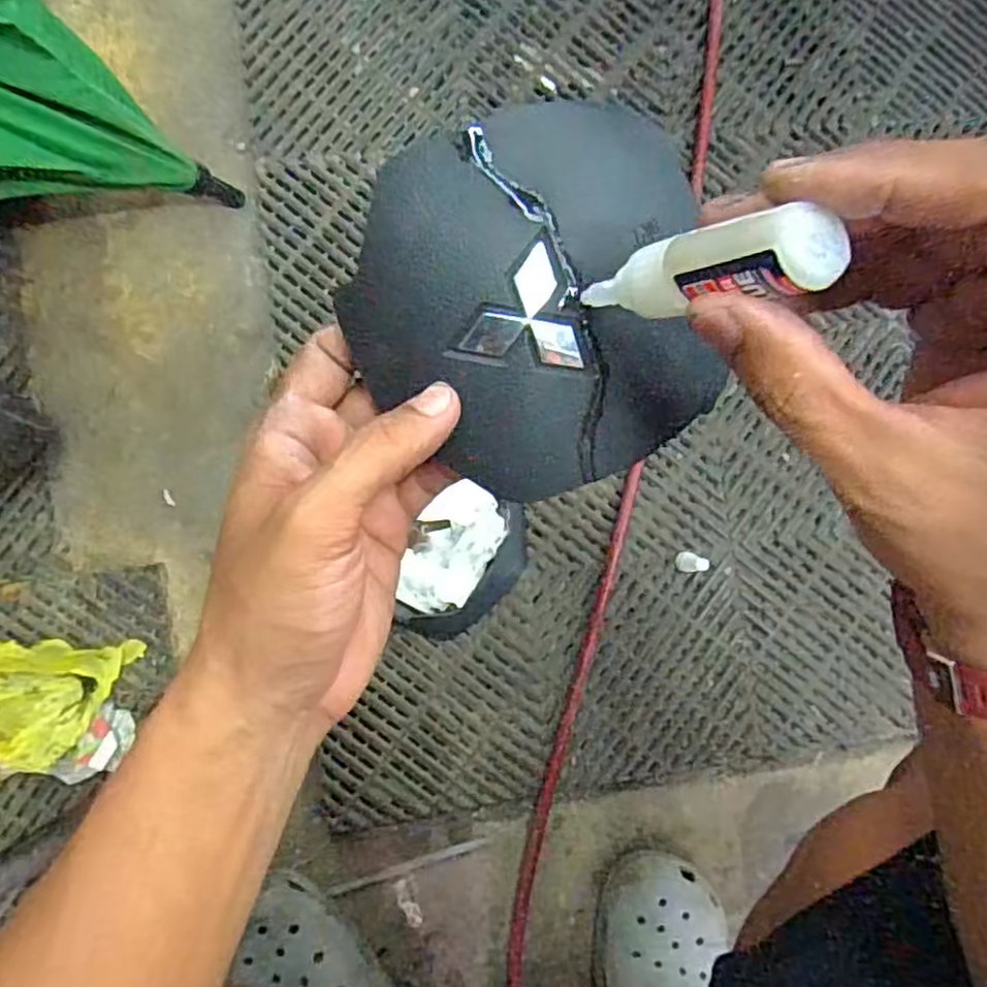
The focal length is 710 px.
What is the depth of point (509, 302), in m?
0.240
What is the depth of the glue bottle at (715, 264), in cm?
18.8
